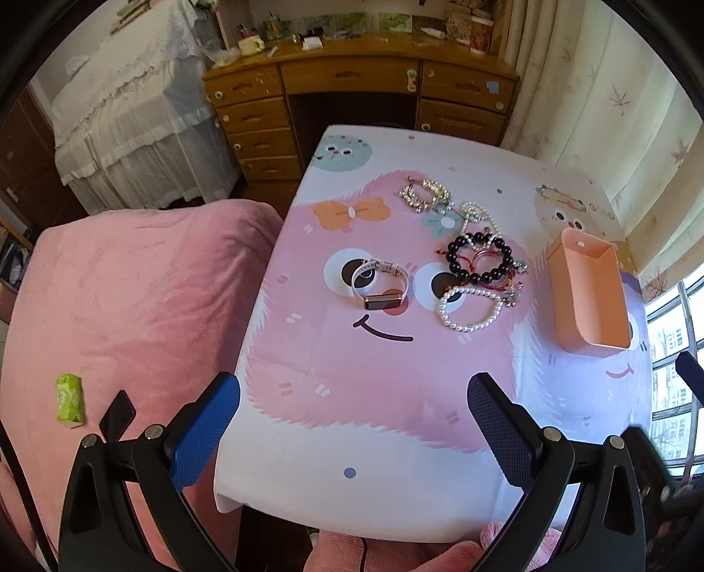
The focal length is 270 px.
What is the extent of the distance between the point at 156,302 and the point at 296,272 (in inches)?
15.26

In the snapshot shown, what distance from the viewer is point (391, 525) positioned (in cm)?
21.4

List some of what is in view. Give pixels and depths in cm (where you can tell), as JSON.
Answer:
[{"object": "counter", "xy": [352, 473], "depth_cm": 24.3}, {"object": "bed", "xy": [132, 299], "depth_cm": 49.5}, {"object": "jewelry", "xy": [478, 264], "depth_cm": 33.1}, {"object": "watch", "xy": [381, 284], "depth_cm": 33.0}, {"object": "empty tray", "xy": [588, 293]}]

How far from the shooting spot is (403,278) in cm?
33.0

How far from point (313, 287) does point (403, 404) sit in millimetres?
175

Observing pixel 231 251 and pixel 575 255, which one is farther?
pixel 231 251

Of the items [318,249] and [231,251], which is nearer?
[318,249]

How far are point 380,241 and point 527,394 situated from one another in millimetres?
273

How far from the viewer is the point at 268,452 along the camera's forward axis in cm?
25.7

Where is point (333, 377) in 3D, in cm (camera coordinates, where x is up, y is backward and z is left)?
(-8.7, -28.8, 1.9)

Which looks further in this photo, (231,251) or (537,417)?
(231,251)

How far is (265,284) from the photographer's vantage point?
342mm

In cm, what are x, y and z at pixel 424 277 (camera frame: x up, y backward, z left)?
(2.6, -32.8, -9.3)

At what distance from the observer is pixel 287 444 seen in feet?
0.854

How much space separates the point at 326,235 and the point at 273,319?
0.442ft

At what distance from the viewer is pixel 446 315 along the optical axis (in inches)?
11.93

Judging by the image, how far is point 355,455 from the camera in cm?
25.2

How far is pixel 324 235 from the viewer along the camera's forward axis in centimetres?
36.6
